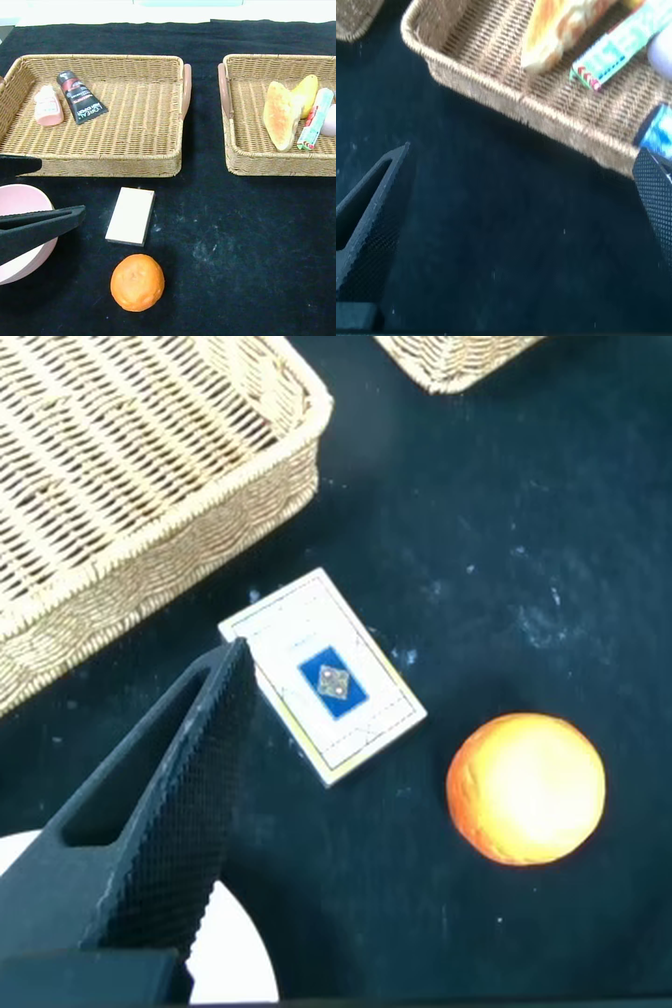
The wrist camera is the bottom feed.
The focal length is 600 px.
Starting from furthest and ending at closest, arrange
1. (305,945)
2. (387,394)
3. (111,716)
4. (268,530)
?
1. (387,394)
2. (268,530)
3. (111,716)
4. (305,945)

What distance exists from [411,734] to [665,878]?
0.159 meters

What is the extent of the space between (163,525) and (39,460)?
114 millimetres

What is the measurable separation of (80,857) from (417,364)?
37.0 centimetres

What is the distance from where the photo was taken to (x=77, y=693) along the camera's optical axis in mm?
307

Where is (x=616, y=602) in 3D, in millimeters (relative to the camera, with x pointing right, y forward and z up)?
(171, 347, 43)

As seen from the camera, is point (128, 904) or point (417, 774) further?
point (417, 774)

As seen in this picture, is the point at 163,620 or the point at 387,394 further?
the point at 387,394

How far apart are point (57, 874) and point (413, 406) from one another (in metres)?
0.360

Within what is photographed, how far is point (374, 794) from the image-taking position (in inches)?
11.97

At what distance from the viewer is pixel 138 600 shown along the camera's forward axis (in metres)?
0.301

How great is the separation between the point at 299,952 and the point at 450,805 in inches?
3.80

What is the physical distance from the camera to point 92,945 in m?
0.069

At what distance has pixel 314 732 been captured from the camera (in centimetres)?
29.5

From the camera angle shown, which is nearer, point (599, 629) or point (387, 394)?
point (599, 629)

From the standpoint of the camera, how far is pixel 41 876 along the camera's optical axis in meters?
0.077

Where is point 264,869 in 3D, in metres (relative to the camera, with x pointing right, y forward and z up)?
(-0.032, 0.291, -0.092)

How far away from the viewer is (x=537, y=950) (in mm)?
289

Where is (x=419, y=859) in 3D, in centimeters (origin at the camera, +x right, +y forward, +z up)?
(4.2, 29.7, -9.3)

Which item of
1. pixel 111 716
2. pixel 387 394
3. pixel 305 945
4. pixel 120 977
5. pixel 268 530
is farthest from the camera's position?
pixel 387 394

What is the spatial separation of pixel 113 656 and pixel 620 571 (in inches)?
11.47

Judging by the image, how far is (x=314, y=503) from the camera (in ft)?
1.134

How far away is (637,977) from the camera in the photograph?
0.288 metres
